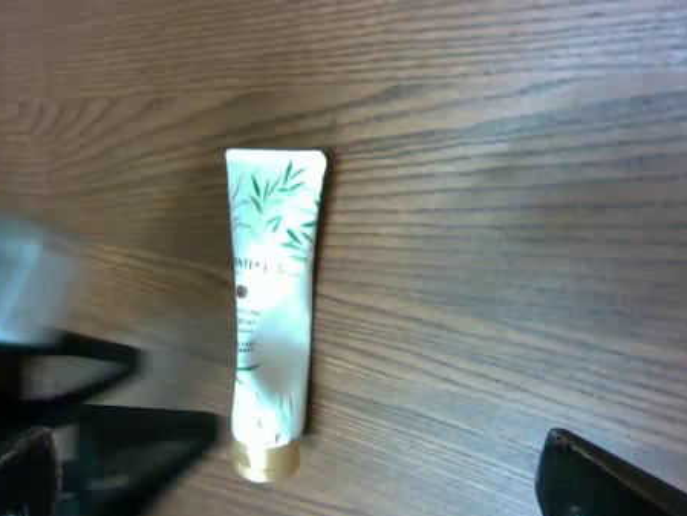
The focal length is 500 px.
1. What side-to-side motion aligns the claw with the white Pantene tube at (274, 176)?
Left 1.3 centimetres
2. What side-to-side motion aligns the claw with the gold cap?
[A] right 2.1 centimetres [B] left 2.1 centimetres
[B]
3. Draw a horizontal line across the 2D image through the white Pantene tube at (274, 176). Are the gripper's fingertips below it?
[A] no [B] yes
[B]
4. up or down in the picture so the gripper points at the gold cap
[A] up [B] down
[B]
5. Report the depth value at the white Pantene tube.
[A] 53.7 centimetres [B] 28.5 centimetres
[B]
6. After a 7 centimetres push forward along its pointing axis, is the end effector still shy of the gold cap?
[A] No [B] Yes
[B]
